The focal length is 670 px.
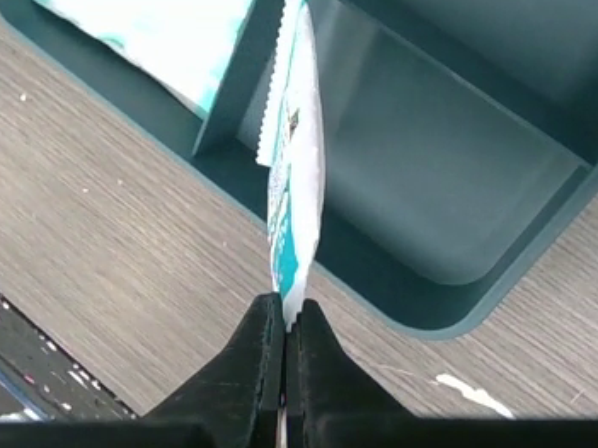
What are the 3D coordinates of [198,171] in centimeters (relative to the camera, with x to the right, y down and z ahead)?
(-3.4, -1.8, 22.5)

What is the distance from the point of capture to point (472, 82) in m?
0.176

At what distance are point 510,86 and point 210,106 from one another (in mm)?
94

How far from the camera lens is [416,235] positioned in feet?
0.737

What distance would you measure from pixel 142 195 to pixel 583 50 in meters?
0.181

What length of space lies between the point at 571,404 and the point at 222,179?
0.140m

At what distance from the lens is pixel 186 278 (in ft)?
0.957

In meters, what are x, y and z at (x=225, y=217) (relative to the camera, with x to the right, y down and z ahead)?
(-0.029, -0.003, 0.267)

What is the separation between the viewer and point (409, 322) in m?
0.210

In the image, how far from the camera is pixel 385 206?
227mm

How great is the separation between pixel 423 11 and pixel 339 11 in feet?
0.088

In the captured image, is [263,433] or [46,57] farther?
[46,57]

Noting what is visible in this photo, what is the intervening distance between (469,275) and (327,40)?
0.089 metres

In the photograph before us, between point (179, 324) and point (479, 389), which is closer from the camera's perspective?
point (479, 389)

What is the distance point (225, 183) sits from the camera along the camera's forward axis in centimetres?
22.6

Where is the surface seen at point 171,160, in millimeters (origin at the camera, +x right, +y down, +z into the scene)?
(-51, -25, 270)

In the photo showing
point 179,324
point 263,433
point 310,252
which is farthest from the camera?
point 179,324

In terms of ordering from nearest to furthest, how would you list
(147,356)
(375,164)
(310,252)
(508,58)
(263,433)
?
(263,433), (310,252), (508,58), (375,164), (147,356)

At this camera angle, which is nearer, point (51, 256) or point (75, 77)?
point (75, 77)

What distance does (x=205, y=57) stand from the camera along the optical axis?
23.1 cm

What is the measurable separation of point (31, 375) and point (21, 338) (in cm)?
2.5

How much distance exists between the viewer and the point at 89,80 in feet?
0.780

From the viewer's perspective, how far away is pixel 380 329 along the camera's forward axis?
25.1 cm
